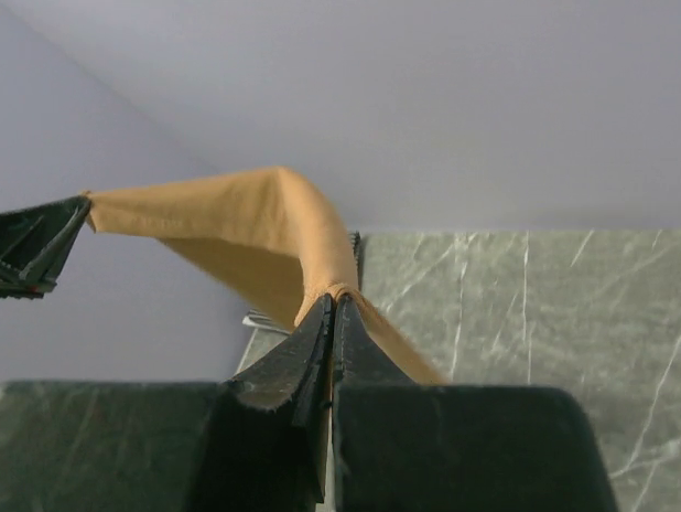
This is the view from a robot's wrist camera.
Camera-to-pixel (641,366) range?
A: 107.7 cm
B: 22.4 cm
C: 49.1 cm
C
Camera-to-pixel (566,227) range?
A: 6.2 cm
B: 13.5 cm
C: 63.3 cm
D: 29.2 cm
C
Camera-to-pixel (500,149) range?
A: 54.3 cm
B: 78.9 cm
A
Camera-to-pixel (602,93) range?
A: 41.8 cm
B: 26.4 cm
A
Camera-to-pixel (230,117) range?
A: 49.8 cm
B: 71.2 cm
B
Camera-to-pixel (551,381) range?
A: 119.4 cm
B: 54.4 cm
B
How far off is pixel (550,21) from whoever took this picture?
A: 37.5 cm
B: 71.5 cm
A
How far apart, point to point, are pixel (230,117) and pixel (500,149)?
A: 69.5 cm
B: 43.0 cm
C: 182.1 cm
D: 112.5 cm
B
